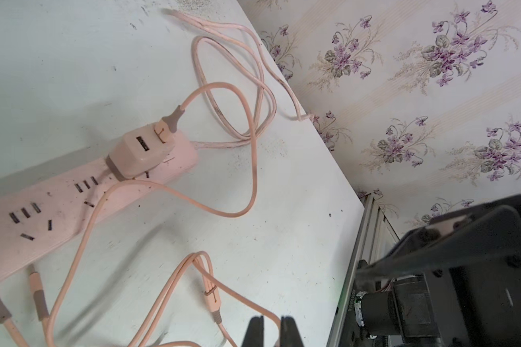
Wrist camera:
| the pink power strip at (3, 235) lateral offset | left: 0.174 metres |
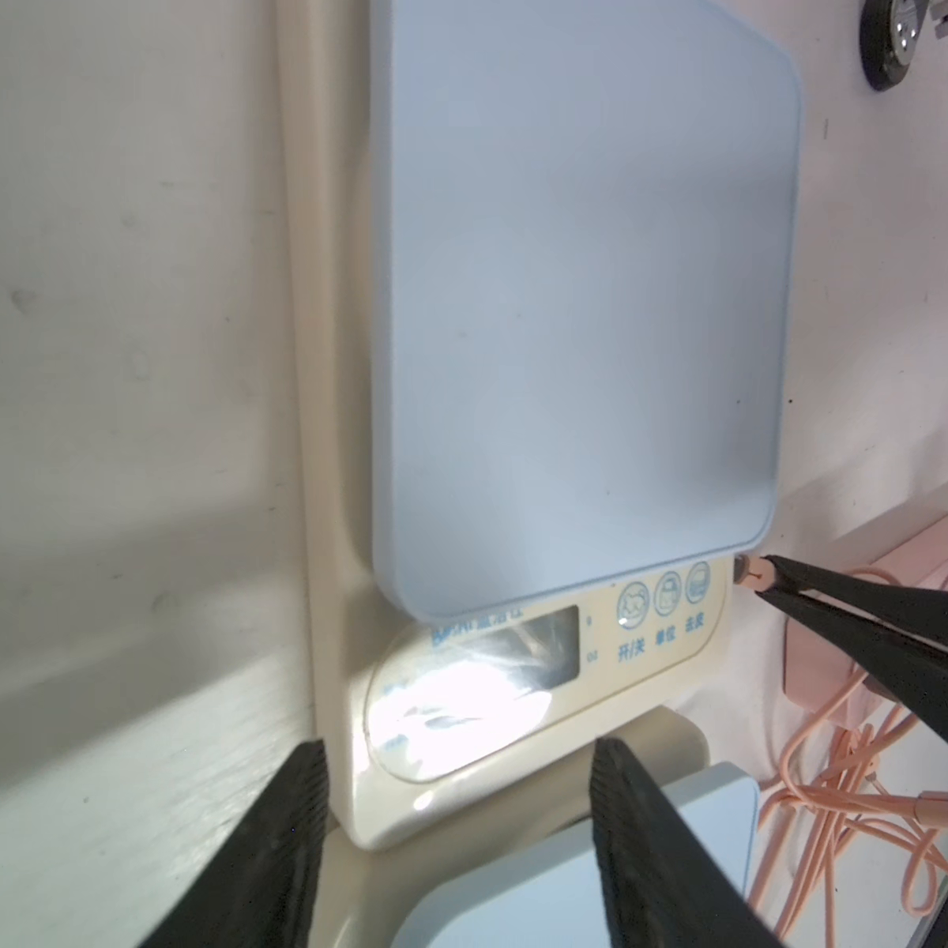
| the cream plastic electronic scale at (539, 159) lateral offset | right: 0.014 metres |
